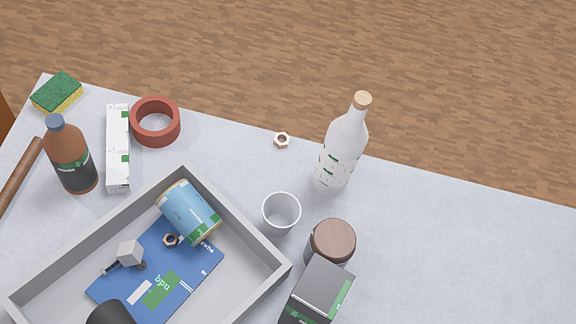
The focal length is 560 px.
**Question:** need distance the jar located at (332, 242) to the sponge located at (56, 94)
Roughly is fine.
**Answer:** Approximately 651 mm

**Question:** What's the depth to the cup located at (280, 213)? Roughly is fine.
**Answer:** Approximately 1131 mm

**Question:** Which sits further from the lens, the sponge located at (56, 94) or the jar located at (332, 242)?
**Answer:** The sponge

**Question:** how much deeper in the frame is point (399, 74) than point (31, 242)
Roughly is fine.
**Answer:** Approximately 1386 mm

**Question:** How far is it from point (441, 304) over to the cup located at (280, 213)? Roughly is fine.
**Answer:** Approximately 359 mm

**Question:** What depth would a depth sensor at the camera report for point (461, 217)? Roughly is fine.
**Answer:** Approximately 1184 mm

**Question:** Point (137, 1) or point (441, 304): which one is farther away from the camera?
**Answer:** Point (137, 1)

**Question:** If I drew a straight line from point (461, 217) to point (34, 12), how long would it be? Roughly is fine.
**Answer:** Approximately 1996 mm

